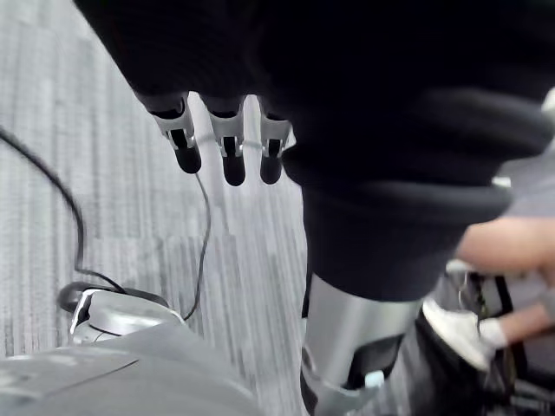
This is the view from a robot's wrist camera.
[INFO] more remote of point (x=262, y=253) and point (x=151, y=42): Point (x=262, y=253).
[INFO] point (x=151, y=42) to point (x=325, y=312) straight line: 96 millimetres.
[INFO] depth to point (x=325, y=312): 90 millimetres.
